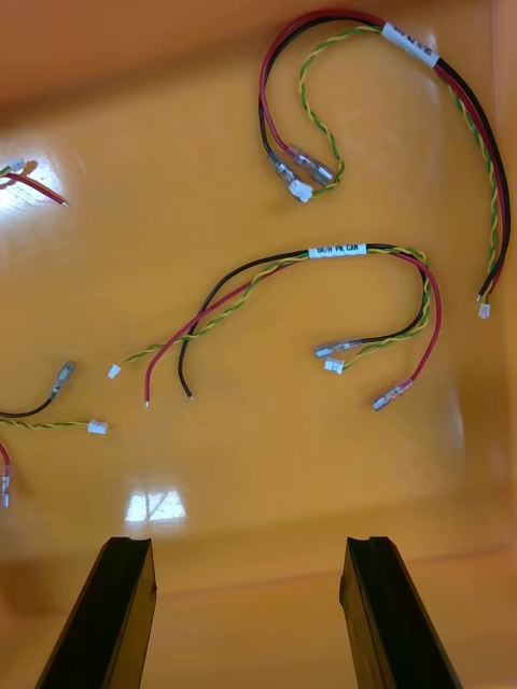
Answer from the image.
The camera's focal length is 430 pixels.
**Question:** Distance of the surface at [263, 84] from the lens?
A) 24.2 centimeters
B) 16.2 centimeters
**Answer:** B

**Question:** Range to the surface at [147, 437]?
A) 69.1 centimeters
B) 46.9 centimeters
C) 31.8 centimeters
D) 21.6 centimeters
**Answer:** D

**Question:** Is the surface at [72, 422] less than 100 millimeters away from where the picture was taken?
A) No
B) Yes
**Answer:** A

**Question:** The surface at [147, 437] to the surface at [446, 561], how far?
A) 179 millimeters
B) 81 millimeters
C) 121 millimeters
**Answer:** A

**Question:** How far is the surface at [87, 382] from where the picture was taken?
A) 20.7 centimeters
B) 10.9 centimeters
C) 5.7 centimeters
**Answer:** A

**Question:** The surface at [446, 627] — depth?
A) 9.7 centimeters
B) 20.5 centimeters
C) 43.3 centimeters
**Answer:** B

